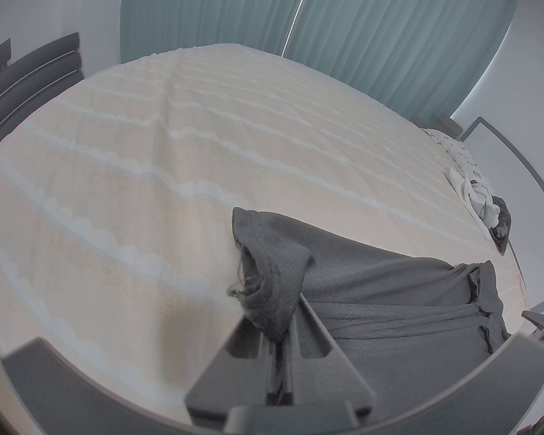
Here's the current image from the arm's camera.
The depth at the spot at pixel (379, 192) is 0.244 meters.
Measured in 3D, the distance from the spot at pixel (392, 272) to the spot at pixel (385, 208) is 0.099 meters.
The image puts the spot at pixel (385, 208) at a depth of 0.225 meters.
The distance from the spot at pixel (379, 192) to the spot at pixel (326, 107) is 0.296 meters.
